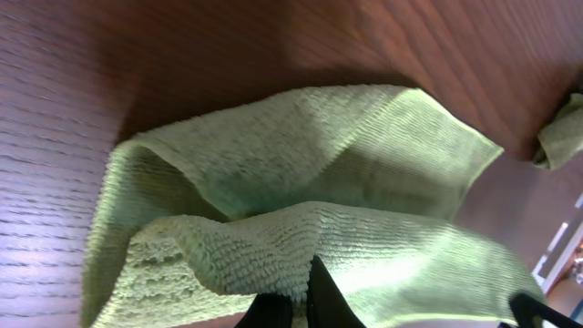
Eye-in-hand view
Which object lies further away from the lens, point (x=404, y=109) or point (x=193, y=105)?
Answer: Point (x=404, y=109)
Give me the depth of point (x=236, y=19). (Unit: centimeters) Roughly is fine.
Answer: About 12 cm
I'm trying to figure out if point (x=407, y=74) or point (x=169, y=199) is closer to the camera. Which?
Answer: Point (x=169, y=199)
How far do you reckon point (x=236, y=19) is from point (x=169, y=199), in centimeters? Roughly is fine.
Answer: About 8 cm
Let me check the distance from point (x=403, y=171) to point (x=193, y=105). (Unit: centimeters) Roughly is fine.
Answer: About 16 cm
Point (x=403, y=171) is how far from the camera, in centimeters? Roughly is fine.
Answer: About 22 cm
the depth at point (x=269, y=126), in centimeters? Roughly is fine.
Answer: About 14 cm
